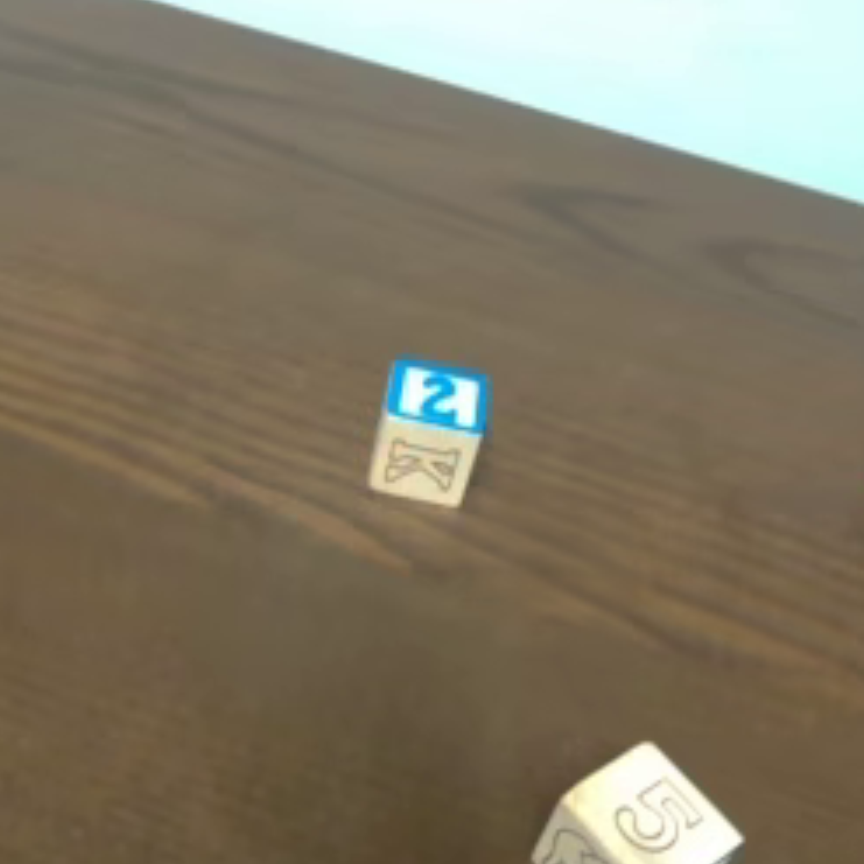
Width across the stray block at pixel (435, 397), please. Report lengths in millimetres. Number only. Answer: 28
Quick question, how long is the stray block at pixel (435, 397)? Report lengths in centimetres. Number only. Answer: 4.0
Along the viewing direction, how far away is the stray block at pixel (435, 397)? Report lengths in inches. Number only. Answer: 13.2
